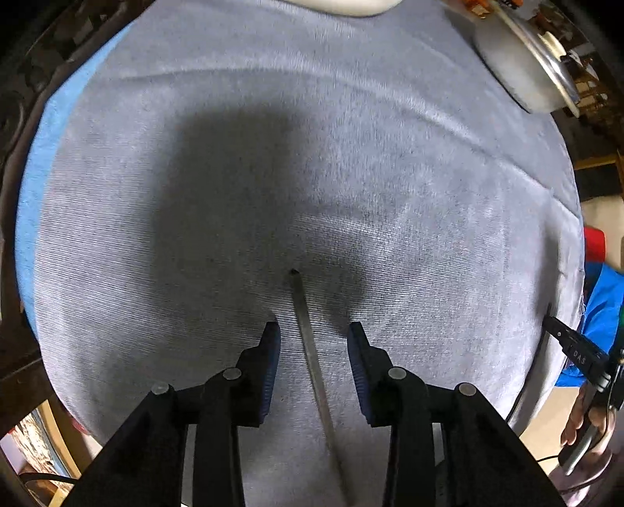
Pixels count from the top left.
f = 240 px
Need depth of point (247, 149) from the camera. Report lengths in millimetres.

115

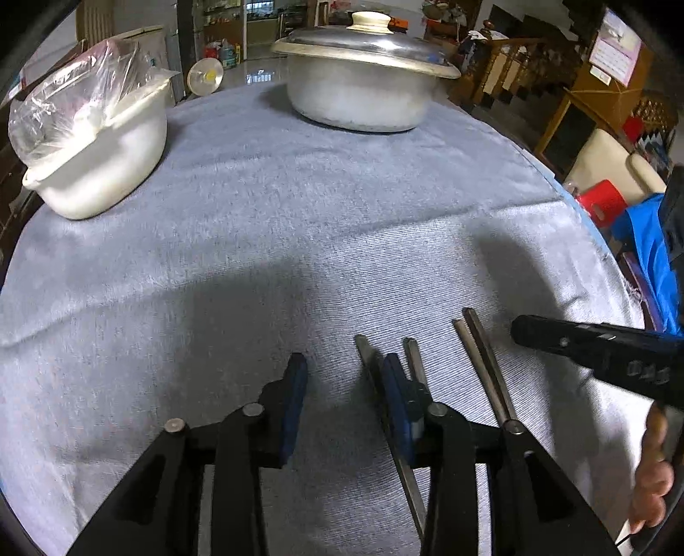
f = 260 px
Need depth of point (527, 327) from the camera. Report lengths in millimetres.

129

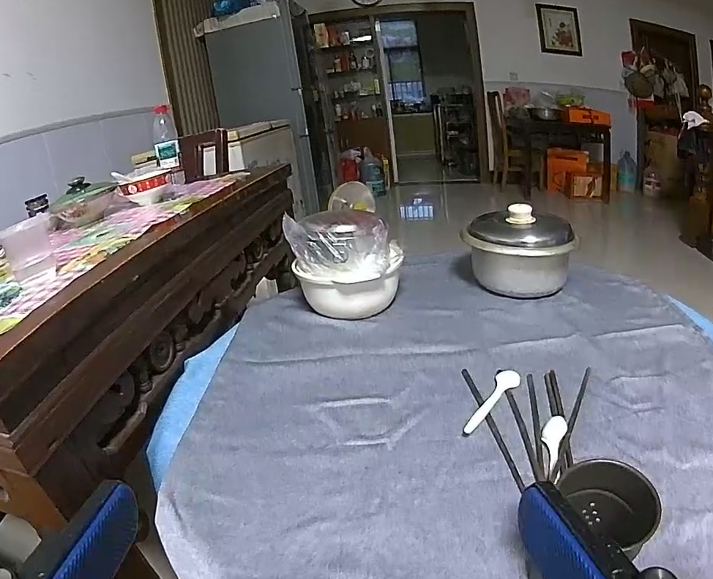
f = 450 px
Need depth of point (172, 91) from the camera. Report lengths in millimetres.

2412

